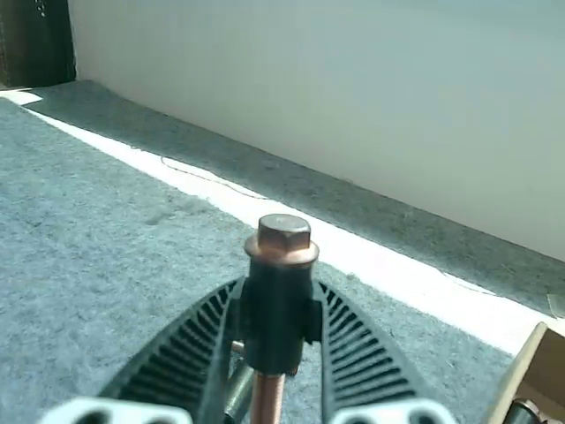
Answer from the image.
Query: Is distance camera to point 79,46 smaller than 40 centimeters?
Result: No.
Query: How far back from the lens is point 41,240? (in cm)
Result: 33.5
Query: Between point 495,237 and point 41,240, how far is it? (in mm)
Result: 454
